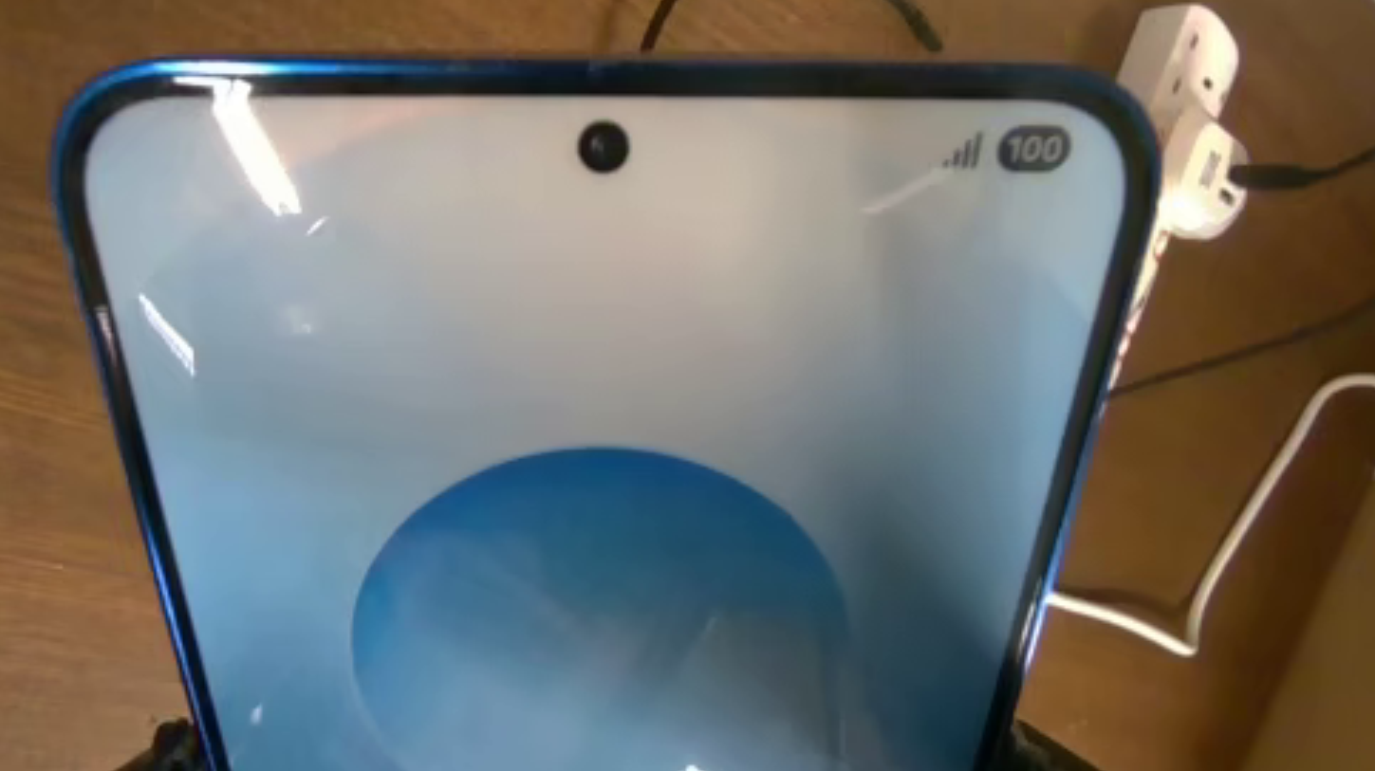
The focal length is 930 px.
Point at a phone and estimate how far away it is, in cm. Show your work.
Position in the image: (604, 348)
Endpoints: (140, 509), (1068, 509)
Size in pixels = 1068 − 140 = 928 px
Actual size ≈ 7.6 cm
Distance = focal length × actual size ÷ size in pixels = 930 × 7.6 ÷ 928 = 7.6 cm
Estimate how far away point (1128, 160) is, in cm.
6.6
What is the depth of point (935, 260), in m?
0.068
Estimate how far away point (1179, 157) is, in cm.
42.2
